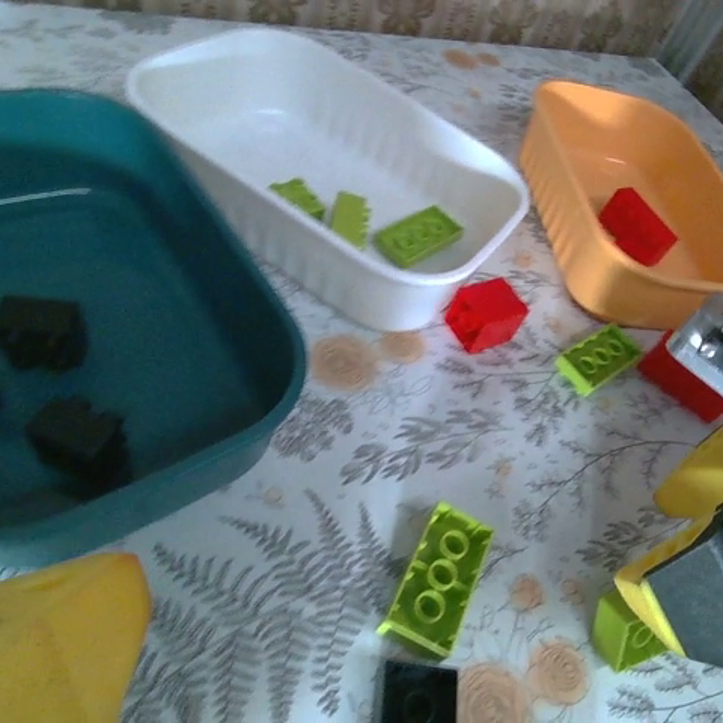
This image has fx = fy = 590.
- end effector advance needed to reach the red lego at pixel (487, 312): 10.7 inches
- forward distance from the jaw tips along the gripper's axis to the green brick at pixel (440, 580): 5.2 inches
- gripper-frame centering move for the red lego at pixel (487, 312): 1.4 inches right / 2.4 inches down
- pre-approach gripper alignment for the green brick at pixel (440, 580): 0.2 inches right / 5.4 inches down
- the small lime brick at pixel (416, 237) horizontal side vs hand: left
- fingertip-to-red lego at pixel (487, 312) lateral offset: 1.4 inches right
